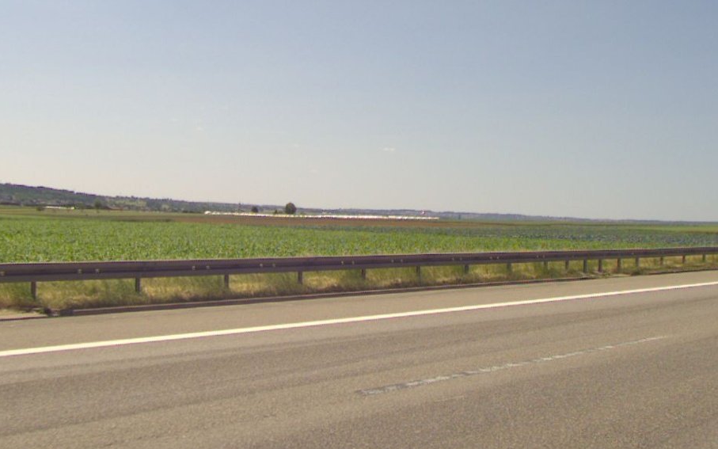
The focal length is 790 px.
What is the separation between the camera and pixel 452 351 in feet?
31.1

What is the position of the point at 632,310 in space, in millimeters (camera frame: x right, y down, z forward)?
(4889, 1493, 14927)

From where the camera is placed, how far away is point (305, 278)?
18.9 m

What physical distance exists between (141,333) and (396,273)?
975 centimetres

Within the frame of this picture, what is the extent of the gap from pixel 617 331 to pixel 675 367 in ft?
9.90

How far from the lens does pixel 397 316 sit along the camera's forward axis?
13145 mm

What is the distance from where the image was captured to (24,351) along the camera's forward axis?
9138 mm

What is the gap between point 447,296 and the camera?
1702 cm

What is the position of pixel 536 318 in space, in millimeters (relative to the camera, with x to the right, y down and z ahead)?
(2820, 1468, 13116)

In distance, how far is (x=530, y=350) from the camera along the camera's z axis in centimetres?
980

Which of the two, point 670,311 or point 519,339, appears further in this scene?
point 670,311

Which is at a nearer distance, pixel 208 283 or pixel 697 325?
pixel 697 325

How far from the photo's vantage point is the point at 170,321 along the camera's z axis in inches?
458

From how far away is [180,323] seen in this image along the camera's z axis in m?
11.5

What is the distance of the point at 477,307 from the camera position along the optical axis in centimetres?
1483

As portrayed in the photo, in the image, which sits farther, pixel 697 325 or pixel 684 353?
pixel 697 325

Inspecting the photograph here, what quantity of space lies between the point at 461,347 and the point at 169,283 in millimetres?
6913

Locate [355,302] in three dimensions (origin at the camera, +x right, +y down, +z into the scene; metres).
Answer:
(-0.09, 1.45, 15.47)

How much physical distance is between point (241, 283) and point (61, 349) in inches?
327

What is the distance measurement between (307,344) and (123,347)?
88.2 inches

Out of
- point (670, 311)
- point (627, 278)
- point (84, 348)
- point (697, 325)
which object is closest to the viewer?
point (84, 348)

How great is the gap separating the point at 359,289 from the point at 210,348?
321 inches

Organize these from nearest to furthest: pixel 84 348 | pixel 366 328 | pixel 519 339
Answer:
pixel 84 348
pixel 519 339
pixel 366 328
